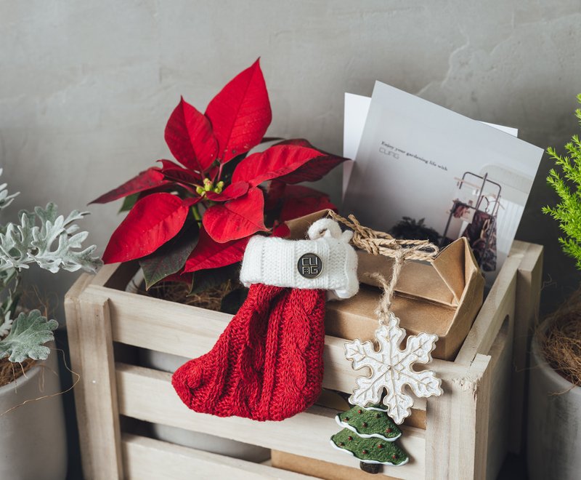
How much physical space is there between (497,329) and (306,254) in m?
0.27

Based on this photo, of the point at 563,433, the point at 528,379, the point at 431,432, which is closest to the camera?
the point at 431,432

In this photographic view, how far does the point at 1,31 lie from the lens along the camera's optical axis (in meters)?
0.99

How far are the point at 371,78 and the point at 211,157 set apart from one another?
0.27m

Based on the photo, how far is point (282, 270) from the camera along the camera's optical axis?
69cm

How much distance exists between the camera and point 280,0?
918mm

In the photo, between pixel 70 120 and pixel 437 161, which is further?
pixel 70 120

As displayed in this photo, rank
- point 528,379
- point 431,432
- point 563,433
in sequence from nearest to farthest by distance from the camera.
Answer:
point 431,432 → point 563,433 → point 528,379

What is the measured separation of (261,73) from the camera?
0.82 m

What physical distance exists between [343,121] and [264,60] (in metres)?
0.14

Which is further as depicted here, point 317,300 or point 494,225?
point 494,225

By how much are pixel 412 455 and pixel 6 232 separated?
52 centimetres

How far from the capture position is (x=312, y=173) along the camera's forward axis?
84cm

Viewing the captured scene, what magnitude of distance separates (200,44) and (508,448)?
0.74 meters

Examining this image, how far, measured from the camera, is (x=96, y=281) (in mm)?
841

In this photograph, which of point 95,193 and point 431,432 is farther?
point 95,193

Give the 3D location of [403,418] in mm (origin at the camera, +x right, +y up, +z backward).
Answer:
(115, -182, -679)

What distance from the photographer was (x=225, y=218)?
0.76 m

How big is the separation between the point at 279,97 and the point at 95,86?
28cm

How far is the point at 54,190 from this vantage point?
110 cm

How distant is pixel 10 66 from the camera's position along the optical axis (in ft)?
3.31

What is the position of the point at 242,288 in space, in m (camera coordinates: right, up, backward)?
(-0.06, -0.06, -0.84)

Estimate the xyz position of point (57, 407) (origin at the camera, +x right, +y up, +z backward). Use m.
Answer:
(-0.31, -0.22, -0.89)
